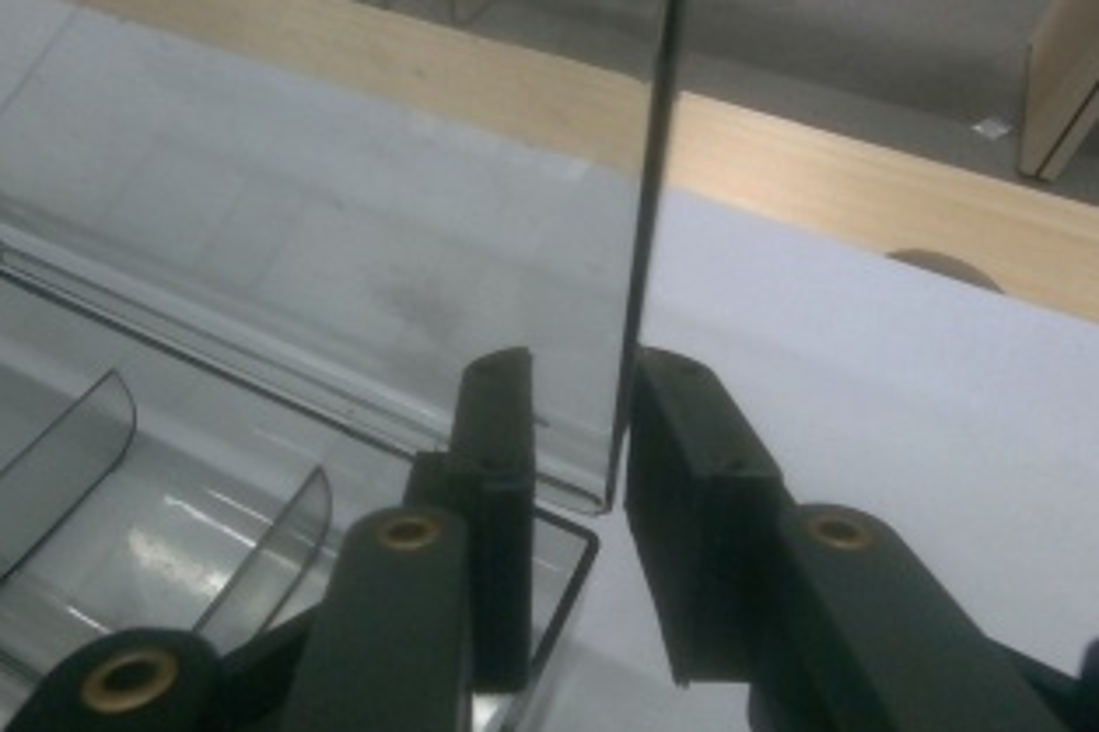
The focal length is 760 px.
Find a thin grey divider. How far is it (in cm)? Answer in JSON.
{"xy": [243, 611], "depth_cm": 16.6}
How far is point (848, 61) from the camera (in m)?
1.714
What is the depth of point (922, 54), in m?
1.747
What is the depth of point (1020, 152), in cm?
150.4
